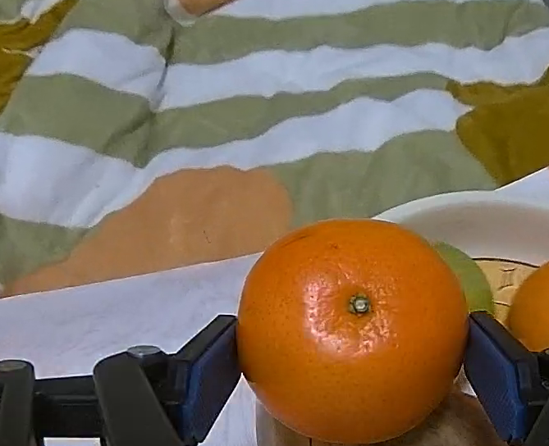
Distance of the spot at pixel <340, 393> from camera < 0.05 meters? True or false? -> False.
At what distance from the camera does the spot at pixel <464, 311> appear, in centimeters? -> About 14.0 centimeters.
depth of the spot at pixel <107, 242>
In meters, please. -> About 0.467 meters.
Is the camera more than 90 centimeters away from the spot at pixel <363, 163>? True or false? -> False.
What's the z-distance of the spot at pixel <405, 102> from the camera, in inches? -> About 20.9 inches.
